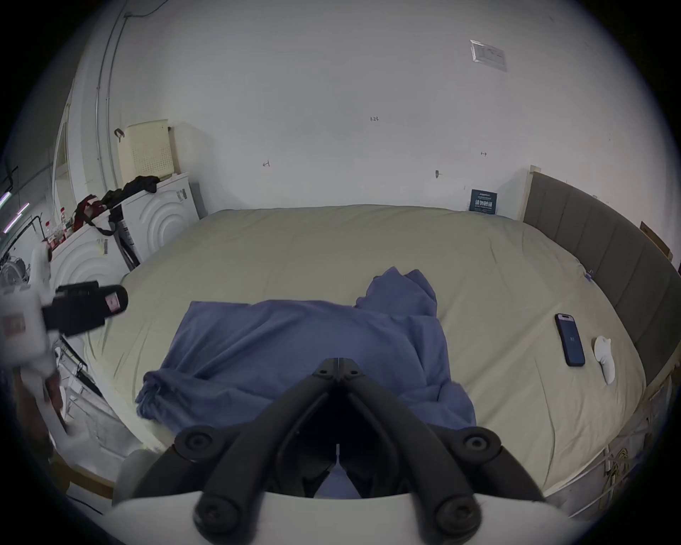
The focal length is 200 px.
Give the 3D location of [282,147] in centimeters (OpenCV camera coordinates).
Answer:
(-33.2, -71.9, 97.9)

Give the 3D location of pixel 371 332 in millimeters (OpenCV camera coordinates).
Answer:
(53, 104, 338)

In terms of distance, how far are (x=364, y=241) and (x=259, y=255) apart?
1.158 feet

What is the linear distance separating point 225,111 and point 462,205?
1.561 meters

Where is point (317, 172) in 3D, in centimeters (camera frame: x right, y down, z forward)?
(-13.1, -56.4, 104.0)

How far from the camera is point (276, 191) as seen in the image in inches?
44.82

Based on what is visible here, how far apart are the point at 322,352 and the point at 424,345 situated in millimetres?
169

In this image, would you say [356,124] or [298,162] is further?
[298,162]

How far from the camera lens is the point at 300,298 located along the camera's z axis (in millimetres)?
450

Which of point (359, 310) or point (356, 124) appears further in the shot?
point (356, 124)

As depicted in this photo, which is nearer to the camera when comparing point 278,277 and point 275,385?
point 275,385

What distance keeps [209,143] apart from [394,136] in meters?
1.187

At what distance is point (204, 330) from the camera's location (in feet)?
1.137

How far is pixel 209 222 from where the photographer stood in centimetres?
101.1

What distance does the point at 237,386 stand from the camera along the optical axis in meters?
0.265

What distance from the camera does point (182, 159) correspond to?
106.5 cm

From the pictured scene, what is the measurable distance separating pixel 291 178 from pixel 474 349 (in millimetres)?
1175

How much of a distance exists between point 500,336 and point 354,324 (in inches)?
11.96

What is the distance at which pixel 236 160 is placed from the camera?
1052mm

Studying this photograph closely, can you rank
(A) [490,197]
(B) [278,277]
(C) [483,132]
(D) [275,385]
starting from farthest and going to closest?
(A) [490,197]
(C) [483,132]
(B) [278,277]
(D) [275,385]

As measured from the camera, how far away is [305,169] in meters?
1.039

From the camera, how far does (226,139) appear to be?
97.4 centimetres

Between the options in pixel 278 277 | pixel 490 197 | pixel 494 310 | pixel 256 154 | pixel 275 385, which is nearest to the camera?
pixel 275 385
